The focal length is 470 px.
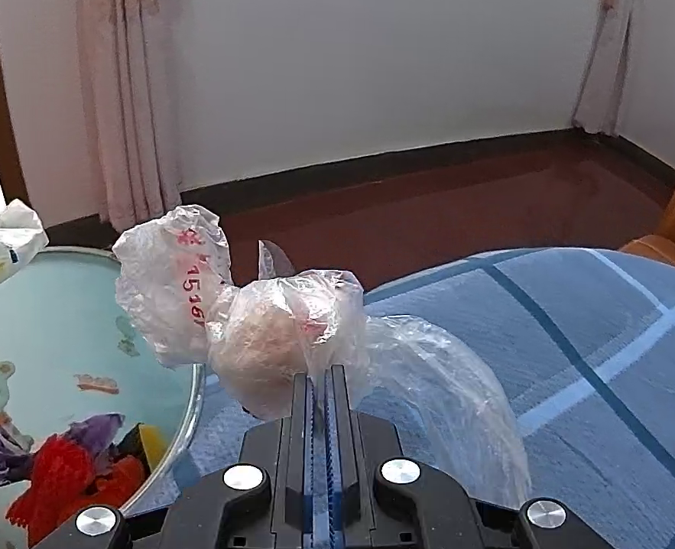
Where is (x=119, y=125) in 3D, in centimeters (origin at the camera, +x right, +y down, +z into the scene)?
(-47.6, -32.7, 92.2)

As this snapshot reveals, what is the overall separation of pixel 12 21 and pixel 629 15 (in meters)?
2.430

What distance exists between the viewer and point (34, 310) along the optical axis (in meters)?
0.293

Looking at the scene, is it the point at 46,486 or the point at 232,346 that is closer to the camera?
the point at 232,346

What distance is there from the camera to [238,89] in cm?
117.5

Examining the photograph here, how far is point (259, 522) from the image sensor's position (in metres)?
0.071

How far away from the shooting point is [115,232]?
1.165 meters

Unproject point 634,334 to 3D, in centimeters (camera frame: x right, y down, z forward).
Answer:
(19.7, 4.0, 26.5)

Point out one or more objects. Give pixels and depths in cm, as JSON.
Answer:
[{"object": "blue checked tablecloth", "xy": [585, 391], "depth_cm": 22.9}]

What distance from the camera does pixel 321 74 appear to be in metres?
1.284

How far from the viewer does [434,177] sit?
176.8 cm

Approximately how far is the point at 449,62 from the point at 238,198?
0.874 m

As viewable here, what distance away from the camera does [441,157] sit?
69.42 inches

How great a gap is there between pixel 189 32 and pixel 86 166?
0.419m

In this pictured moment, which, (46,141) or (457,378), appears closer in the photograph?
(457,378)

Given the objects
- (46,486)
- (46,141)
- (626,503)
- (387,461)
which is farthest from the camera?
(46,141)

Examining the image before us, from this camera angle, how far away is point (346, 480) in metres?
0.082

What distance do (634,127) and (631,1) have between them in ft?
2.186
